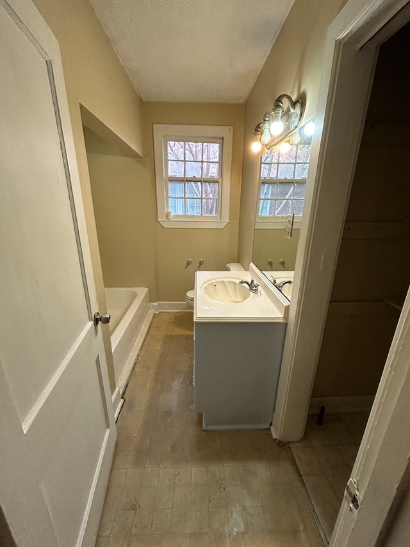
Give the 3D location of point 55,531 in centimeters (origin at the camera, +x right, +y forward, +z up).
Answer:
(-45, 65, -78)

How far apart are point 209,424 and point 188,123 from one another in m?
2.89

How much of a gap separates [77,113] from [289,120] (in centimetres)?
115

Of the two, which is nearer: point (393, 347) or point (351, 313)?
point (393, 347)

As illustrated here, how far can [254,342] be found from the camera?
1278mm

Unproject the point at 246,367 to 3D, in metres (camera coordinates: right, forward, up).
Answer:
(0.25, 1.33, -0.57)

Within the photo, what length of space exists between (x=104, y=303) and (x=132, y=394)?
85 cm

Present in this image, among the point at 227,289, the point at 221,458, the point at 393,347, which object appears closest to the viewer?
the point at 393,347

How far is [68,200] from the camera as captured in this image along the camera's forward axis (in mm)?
837

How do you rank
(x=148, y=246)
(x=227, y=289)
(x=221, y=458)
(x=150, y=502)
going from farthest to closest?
(x=148, y=246) > (x=227, y=289) > (x=221, y=458) > (x=150, y=502)

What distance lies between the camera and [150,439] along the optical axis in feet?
4.58

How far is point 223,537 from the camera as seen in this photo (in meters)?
0.98

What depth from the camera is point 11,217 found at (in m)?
0.54

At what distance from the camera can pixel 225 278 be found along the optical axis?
1.84m

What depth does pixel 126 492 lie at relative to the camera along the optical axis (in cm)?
113

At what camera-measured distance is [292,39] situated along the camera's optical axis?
4.09ft

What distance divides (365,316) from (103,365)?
157 cm

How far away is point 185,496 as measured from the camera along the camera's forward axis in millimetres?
1118

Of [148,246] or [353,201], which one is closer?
[353,201]

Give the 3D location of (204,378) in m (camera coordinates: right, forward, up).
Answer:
(-0.01, 1.33, -0.64)

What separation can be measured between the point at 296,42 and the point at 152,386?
2.50m

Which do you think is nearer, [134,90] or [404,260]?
[404,260]

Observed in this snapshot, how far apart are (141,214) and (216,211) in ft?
3.08
